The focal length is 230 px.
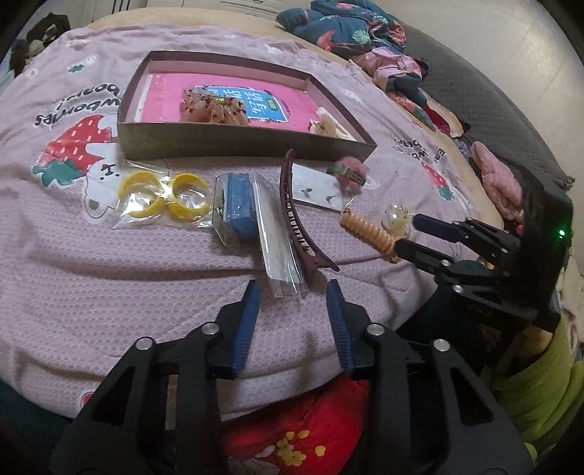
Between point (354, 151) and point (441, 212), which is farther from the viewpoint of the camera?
point (441, 212)

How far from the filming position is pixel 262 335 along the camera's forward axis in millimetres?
134

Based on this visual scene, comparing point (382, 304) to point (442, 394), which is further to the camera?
point (382, 304)

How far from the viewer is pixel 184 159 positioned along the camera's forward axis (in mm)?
176

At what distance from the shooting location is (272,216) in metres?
0.151

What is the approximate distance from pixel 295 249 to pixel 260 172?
3.51 inches

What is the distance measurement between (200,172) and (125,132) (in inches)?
3.05

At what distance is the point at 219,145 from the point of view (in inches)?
7.21

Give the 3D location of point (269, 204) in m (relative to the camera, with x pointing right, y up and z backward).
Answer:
(-0.015, 0.019, -0.155)

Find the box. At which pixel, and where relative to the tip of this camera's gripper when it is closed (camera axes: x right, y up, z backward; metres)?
(233, 141), offset (-0.051, 0.117, -0.055)

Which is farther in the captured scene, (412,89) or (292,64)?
(412,89)

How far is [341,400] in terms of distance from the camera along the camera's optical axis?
0.258 m

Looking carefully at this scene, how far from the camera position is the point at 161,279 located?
0.122 m

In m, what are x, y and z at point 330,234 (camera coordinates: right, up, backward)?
(0.035, -0.002, -0.201)

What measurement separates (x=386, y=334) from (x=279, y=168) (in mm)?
182

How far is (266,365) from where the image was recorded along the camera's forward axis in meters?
0.123

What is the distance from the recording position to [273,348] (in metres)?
0.132

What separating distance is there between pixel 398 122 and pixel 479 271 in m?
0.507

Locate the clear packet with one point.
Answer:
(279,241)
